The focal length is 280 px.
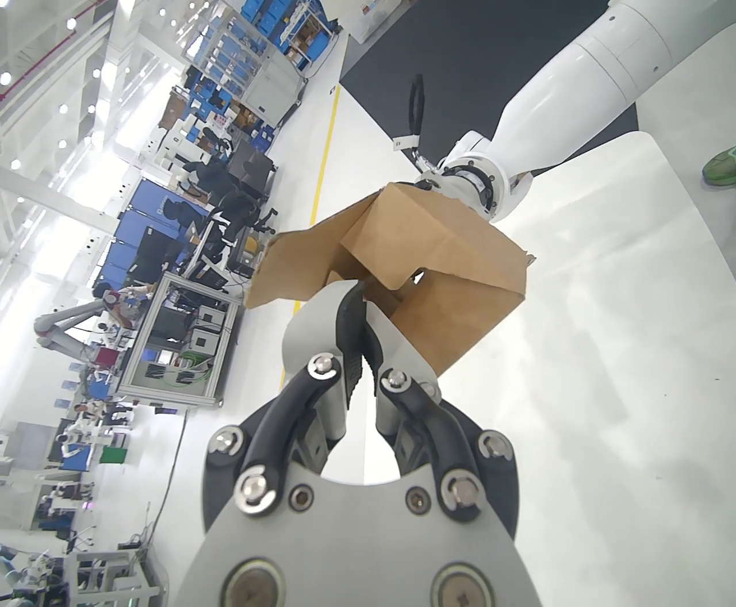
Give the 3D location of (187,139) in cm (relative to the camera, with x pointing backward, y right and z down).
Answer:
(-395.6, -257.5, -251.4)

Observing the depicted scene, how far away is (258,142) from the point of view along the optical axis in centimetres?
559.0

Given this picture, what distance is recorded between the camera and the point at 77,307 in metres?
2.51

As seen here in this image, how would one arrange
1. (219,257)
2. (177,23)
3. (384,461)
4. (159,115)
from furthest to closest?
(159,115) → (177,23) → (219,257) → (384,461)

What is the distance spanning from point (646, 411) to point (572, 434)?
89 mm

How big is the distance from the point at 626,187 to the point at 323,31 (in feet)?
23.59

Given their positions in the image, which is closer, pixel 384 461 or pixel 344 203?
pixel 384 461

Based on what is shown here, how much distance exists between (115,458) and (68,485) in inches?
107.63

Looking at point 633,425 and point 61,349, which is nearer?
point 633,425

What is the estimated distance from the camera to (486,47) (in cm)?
73.9

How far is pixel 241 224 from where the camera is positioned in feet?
11.34

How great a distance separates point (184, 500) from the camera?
272.8cm

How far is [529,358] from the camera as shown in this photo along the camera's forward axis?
16.58 inches

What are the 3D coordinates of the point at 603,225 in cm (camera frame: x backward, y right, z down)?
(-40.2, 37.6, -12.5)

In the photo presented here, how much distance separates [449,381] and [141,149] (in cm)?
850.0

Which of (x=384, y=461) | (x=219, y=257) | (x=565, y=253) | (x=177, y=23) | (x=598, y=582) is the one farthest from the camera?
(x=177, y=23)

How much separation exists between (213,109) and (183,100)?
0.71 metres

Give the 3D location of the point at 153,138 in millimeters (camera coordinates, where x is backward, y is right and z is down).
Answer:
(-6075, -4801, -3926)

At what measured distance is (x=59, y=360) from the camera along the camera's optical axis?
5.84m

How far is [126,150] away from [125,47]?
2.10m

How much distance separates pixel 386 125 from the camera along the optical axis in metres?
0.98

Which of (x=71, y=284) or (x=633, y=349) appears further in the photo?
(x=71, y=284)

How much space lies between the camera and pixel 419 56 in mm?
779
